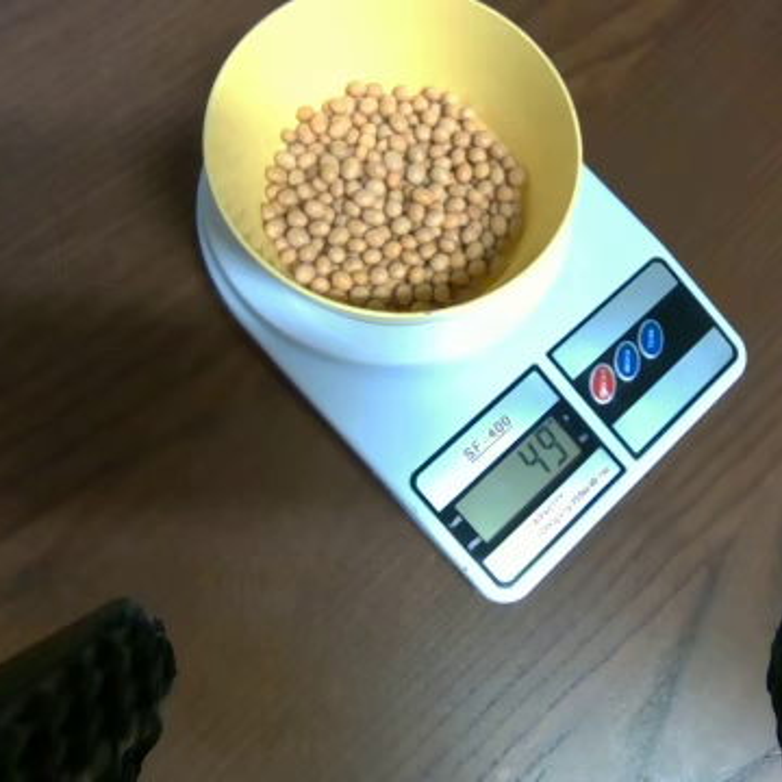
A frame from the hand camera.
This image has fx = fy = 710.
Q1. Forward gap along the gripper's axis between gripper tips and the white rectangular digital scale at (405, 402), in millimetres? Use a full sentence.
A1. Measured along the approach axis, the fingertips are short of the white rectangular digital scale at (405, 402) by 164 millimetres.

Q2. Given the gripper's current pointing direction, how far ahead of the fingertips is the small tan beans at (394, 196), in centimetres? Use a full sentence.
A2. In the gripper's forward direction, the gap from the tips to the small tan beans at (394, 196) measures 18.8 centimetres.

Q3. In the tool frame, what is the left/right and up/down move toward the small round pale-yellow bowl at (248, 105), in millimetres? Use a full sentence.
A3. The sideways and vertical offset from the gripper's axis to the small round pale-yellow bowl at (248, 105) is 75 millimetres left and 55 millimetres up.

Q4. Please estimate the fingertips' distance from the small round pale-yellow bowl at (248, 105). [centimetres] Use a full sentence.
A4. The distance from the fingertips to the small round pale-yellow bowl at (248, 105) is 20.3 centimetres.

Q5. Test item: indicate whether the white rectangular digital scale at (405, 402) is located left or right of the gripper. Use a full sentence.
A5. To bring the tool in line with the white rectangular digital scale at (405, 402), nudge it left.

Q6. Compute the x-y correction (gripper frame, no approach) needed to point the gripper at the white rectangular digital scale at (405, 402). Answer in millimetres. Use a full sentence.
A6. Aligning the claw with the white rectangular digital scale at (405, 402) in the end effector's frame takes 26 millimetres left and 47 millimetres down.

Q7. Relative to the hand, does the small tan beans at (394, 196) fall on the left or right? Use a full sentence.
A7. The lateral correction needed for the small tan beans at (394, 196) is to the left.

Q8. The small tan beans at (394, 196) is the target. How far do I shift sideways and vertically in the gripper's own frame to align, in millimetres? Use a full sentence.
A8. In gripper coordinates, pointing the fingers straight at the small tan beans at (394, 196) calls for a shift of 29 millimetres left and 24 millimetres up.

